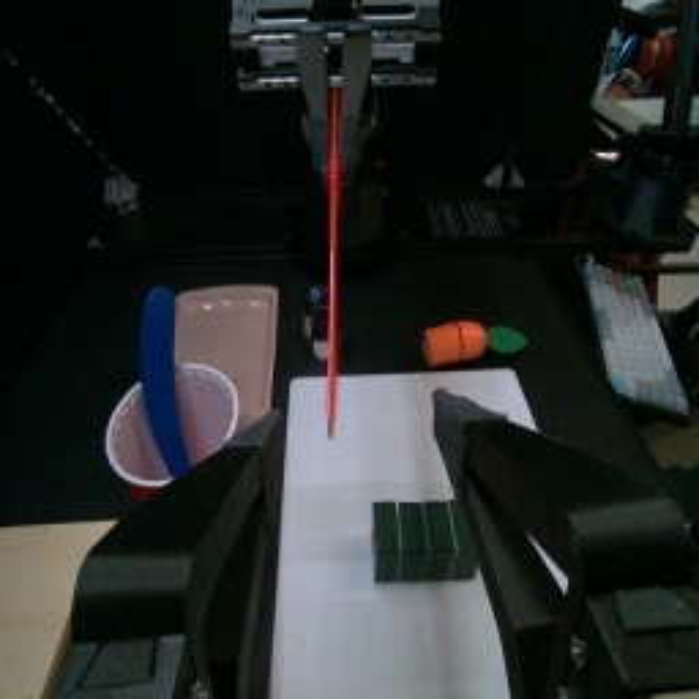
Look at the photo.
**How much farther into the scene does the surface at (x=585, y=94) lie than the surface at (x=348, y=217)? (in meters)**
Roughly 0.186 metres

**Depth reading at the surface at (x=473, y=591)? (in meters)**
Roughly 0.319 metres

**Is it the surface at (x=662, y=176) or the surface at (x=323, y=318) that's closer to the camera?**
The surface at (x=323, y=318)

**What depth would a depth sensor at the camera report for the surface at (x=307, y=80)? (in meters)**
Roughly 0.279 metres

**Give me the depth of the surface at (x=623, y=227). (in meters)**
Roughly 0.640 metres

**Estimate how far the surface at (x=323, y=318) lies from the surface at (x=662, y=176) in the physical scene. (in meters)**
Roughly 0.525 metres

